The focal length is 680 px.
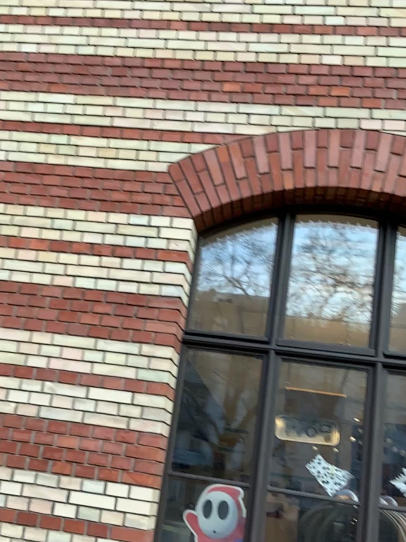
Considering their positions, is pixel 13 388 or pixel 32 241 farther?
pixel 32 241

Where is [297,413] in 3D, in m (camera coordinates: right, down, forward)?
(0.54, 0.82, 3.89)

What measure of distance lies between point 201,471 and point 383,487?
40.1 inches

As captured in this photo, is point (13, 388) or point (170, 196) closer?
point (13, 388)

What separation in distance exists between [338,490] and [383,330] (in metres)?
0.93

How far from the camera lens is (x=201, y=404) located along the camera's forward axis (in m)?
3.97

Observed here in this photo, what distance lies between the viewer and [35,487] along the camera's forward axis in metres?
3.61

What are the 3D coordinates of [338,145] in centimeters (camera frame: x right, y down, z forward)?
(80, -74, 408)

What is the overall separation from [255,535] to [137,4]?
3.39 m

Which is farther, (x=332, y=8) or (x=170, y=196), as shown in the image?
(x=332, y=8)

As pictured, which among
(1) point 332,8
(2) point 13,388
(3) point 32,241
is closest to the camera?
(2) point 13,388

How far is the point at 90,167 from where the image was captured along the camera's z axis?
4.17 m

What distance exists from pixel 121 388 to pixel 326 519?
1.33m

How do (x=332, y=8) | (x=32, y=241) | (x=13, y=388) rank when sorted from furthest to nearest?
(x=332, y=8), (x=32, y=241), (x=13, y=388)

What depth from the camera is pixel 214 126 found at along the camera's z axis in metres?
4.18

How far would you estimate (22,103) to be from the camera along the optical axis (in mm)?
4364

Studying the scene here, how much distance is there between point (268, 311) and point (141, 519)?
1377 mm

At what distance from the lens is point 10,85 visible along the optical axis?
4.42 meters

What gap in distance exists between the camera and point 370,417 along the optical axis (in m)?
3.83

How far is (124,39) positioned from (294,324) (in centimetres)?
214

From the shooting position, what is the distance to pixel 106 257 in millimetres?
3990

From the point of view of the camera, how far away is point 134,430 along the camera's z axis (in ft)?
12.0

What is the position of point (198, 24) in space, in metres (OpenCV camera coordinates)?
(-0.03, -1.59, 4.43)
